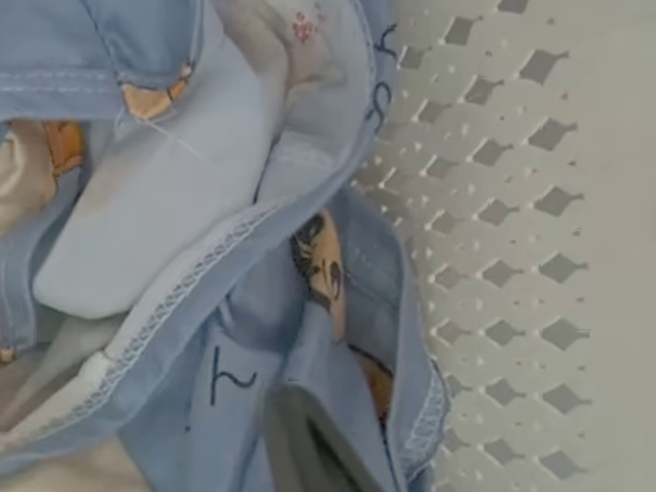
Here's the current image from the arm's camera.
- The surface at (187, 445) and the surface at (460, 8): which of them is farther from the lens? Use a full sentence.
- Comparing how far the surface at (187, 445) and the surface at (460, 8) are from the camera, the farther is the surface at (460, 8).
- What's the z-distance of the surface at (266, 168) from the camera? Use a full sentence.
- In camera coordinates, the surface at (266, 168) has a depth of 13.8cm.
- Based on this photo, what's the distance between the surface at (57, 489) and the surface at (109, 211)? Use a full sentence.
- In the real scene, the surface at (57, 489) and the surface at (109, 211) are separated by 4.6cm, point to point.
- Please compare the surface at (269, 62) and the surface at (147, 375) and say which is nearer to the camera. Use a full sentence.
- Of the two, the surface at (269, 62) and the surface at (147, 375), the one nearest the camera is the surface at (147, 375).
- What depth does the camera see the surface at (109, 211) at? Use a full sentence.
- The distance between the camera and the surface at (109, 211) comes out to 12.5cm.
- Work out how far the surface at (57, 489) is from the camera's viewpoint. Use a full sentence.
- From the look of it, the surface at (57, 489) is 11.5cm from the camera.
